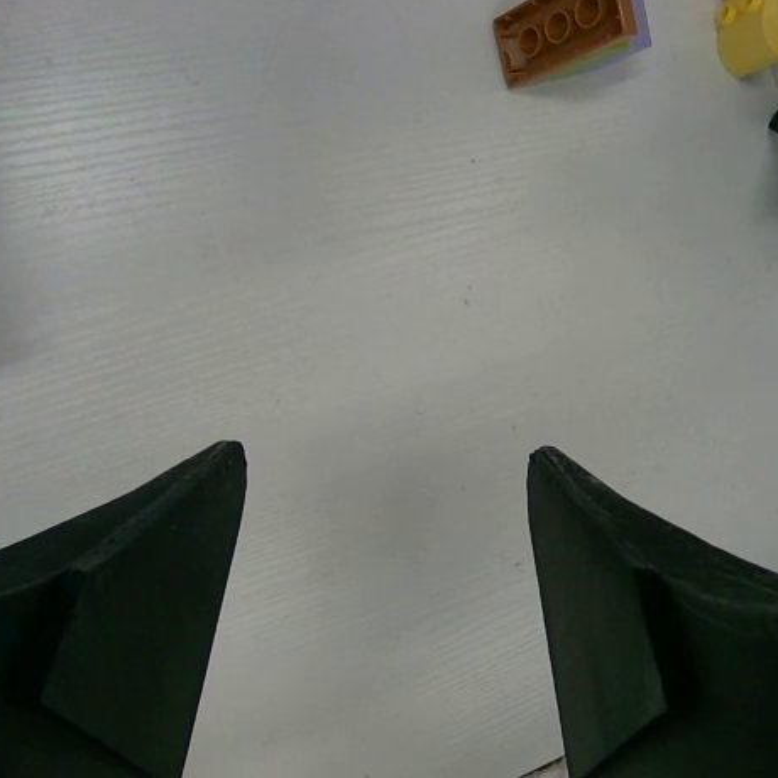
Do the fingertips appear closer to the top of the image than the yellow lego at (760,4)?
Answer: No
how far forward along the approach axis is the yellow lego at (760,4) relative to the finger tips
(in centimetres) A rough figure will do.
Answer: Around 26 centimetres
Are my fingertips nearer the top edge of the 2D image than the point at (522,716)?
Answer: Yes
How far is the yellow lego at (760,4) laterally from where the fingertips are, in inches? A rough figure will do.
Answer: Right 7 inches
